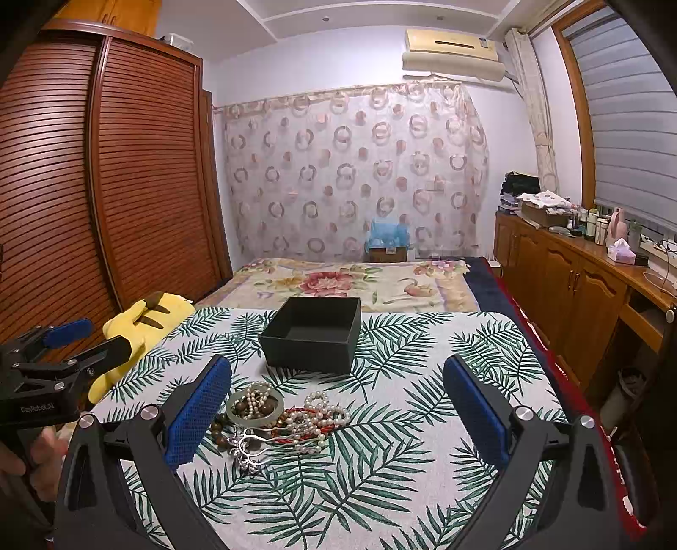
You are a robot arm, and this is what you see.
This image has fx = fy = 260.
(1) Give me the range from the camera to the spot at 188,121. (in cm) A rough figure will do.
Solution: Estimated at 104 cm.
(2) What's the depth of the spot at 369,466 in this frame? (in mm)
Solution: Roughly 217 mm from the viewpoint.
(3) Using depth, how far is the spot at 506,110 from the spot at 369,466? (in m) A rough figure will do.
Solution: It comes to 2.61 m.
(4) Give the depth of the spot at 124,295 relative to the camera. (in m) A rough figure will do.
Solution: Maybe 0.77 m.
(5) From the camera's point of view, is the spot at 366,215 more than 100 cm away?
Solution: yes
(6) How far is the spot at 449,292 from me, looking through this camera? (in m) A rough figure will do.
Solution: Somewhere near 1.16 m.
